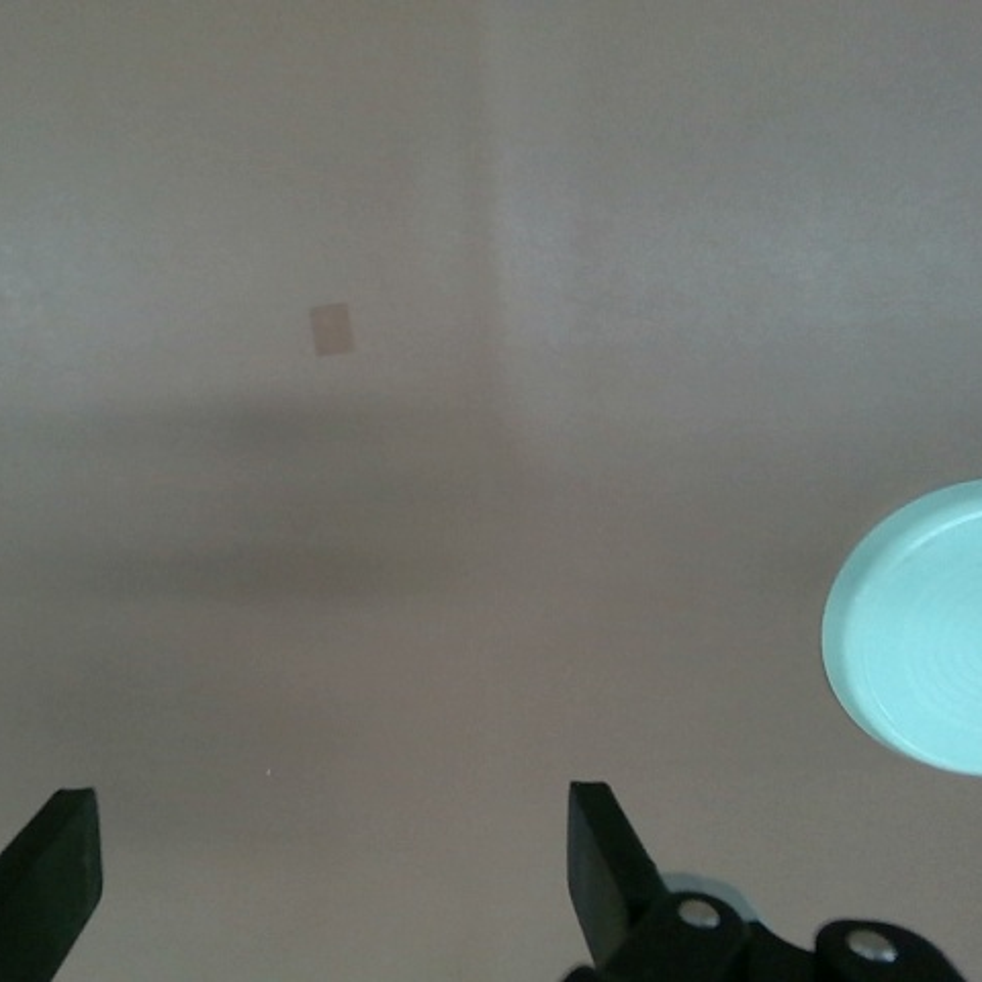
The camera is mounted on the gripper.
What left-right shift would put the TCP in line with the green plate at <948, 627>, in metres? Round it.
0.33 to the right
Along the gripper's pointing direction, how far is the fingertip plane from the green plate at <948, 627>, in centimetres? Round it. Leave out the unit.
28
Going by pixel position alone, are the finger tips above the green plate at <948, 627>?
no
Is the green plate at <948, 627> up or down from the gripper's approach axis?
down
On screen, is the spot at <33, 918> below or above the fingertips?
below
